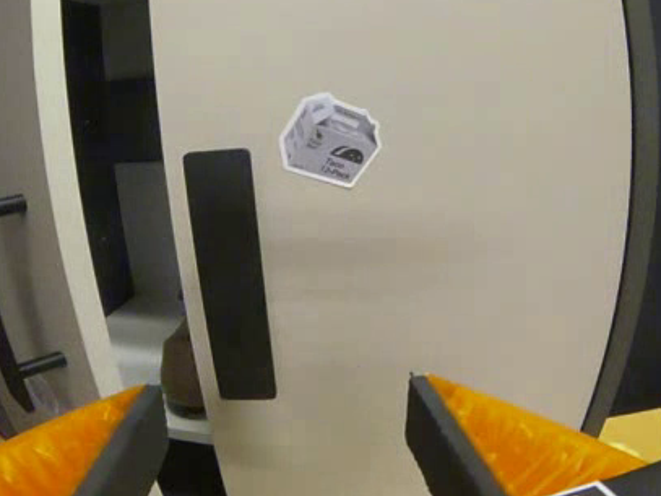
the point at column 562, row 407 depth value (millimetres):
336
nearer of the point at column 405, row 285 and the point at column 124, row 313:
point at column 405, row 285
Euclidean the point at column 562, row 407–the point at column 405, row 285 (millimetres):
166
camera depth of the point at column 397, row 311 (millimetres):
318
lens-to-point at column 427, row 166 distance (millimetres):
283
the point at column 397, row 311 distance from the point at column 379, row 343 (millimetres):
28
